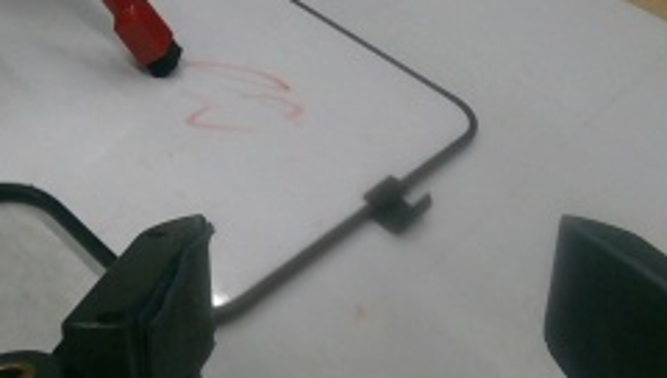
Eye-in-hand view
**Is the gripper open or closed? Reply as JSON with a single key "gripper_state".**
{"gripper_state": "open"}

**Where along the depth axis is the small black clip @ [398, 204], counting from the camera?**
210 millimetres.

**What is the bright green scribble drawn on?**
The scribble is reddish, on a white surface.

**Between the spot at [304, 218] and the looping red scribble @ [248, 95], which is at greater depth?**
The looping red scribble @ [248, 95].

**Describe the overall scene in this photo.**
Two dark gripper fingers reach in from the bottom of the view over a pale surface. A dark bent rod with a small clip-like piece on it crosses the middle. A red object with a black tip is at the upper left, near some faint reddish scribbles.

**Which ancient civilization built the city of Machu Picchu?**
The Inca

